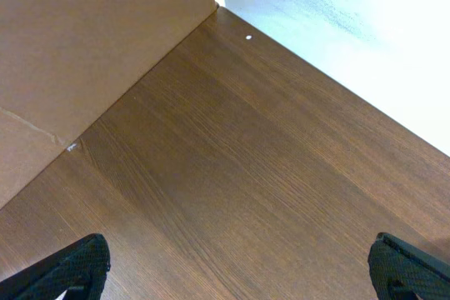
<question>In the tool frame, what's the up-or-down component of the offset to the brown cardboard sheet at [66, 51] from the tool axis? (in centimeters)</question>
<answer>up: 3.1 centimetres</answer>
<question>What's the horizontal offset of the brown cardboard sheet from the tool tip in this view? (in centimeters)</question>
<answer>left: 26.1 centimetres</answer>
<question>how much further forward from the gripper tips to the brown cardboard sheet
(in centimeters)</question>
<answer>about 34.5 centimetres</answer>
